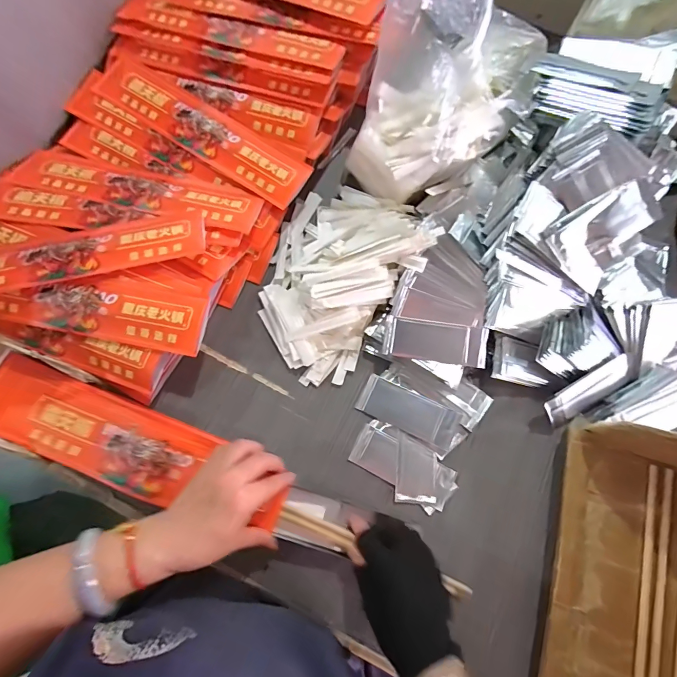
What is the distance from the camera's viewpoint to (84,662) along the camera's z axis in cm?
21.0

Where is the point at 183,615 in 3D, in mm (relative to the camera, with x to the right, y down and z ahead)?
(-115, 206, 267)

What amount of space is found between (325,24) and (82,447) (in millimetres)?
610

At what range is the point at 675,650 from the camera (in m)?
0.366

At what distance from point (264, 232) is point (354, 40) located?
28.4cm

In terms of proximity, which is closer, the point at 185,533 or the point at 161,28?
the point at 185,533

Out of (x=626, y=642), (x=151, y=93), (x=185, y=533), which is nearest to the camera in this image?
(x=185, y=533)

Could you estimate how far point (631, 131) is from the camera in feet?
1.262

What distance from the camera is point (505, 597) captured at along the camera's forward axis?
15.71 inches

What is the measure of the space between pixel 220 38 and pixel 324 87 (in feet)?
0.548

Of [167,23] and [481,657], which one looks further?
[167,23]

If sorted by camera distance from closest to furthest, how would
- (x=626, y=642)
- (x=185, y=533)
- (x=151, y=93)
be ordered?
(x=185, y=533)
(x=626, y=642)
(x=151, y=93)

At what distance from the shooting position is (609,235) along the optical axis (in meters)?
0.390

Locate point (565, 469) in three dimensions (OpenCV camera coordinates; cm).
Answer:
(26.3, 15.1, 40.6)

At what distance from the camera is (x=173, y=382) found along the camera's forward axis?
1.506 feet

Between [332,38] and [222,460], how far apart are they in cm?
55.0

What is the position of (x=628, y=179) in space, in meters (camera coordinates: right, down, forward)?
(0.313, -0.171, 0.382)

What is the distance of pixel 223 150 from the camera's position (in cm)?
49.7

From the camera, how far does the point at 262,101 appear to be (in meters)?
0.507

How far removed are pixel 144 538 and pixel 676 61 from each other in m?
0.743

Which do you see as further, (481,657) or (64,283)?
(64,283)

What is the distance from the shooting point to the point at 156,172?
0.508 meters

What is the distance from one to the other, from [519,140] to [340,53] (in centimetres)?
29.9
